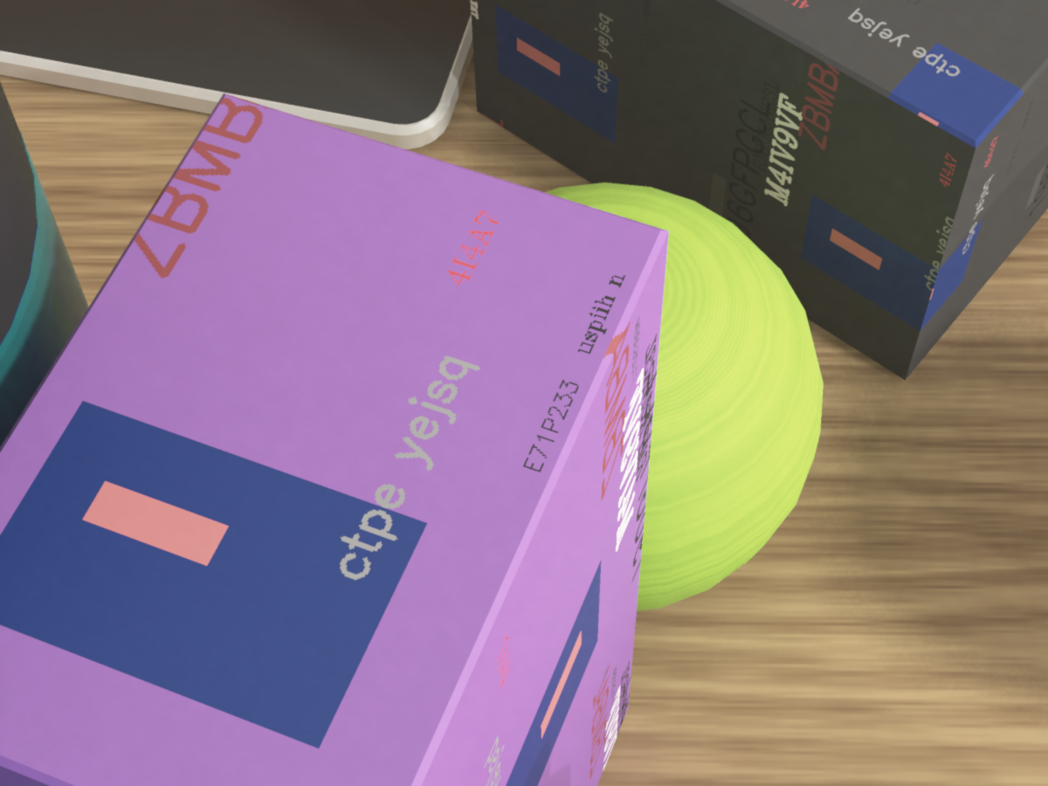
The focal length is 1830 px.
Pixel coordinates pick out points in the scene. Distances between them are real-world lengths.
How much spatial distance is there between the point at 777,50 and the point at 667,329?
0.066 meters

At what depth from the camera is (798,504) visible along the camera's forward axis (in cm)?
38.0

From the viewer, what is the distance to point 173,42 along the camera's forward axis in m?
0.438

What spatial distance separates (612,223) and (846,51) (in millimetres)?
131

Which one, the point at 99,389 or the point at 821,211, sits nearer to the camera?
the point at 99,389

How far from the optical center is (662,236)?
0.732 ft

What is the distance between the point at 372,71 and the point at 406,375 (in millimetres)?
233

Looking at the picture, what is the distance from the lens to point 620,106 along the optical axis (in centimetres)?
39.3

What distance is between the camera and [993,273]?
40.8cm

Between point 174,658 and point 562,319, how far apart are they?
0.196 ft

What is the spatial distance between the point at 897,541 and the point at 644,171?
98 millimetres

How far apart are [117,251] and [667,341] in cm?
15.7

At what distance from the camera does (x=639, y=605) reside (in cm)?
33.8

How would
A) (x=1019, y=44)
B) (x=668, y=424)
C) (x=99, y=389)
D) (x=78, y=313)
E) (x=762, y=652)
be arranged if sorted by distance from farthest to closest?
(x=762, y=652)
(x=1019, y=44)
(x=668, y=424)
(x=78, y=313)
(x=99, y=389)

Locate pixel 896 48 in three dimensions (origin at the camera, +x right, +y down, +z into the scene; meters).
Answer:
(0.069, -0.064, 0.339)

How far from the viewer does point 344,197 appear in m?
0.227

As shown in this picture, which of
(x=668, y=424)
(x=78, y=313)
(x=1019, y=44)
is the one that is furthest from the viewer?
(x=1019, y=44)

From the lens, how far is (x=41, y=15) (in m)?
0.443

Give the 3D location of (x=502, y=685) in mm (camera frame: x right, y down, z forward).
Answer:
(-2, 34, 215)

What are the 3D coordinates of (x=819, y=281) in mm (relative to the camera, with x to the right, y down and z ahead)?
(63, -24, 389)

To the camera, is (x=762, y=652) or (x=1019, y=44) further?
(x=762, y=652)

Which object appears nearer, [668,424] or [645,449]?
[645,449]

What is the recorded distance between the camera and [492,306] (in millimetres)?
218
